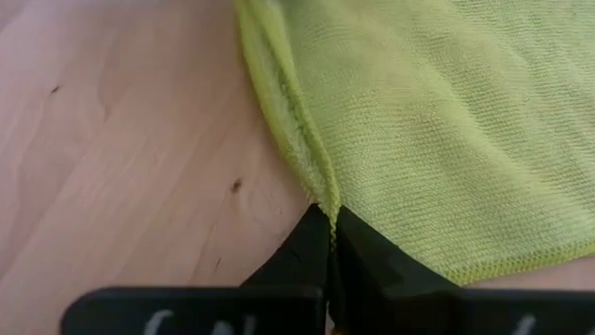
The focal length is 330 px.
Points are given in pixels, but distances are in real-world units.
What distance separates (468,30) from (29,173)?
0.594ft

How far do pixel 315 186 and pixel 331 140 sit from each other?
1.8 cm

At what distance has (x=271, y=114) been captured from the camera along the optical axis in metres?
0.116

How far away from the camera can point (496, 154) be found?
129mm

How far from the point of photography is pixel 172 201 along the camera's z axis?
10.2 centimetres

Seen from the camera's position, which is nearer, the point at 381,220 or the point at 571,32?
the point at 381,220

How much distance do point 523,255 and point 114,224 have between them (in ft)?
0.448

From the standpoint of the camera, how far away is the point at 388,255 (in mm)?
73

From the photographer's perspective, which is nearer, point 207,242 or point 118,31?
point 207,242

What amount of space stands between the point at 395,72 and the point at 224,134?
2.91 inches

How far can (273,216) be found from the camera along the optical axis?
10.6 centimetres

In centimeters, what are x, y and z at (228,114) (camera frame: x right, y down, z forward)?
(-2.4, -1.9, 11.6)

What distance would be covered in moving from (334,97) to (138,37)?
7.6 cm

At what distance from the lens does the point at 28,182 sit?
0.096 metres

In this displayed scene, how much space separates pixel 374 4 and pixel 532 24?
0.278 ft

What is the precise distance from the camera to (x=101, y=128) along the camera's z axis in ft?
0.347

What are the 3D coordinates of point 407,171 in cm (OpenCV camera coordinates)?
(4.0, 0.1, 12.0)

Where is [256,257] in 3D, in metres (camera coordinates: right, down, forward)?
(-0.013, 0.028, 0.100)

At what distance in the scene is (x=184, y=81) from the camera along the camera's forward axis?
11.8 cm

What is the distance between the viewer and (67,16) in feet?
0.389

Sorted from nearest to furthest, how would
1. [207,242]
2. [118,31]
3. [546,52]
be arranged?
[207,242], [118,31], [546,52]

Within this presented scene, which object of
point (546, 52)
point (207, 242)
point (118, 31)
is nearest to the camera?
point (207, 242)
